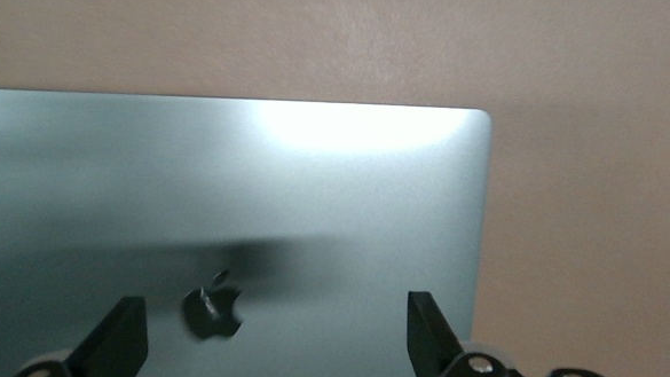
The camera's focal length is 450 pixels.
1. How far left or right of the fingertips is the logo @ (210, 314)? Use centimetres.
left: 4.1 cm
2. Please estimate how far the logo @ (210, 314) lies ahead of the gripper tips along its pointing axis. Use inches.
2.6 in
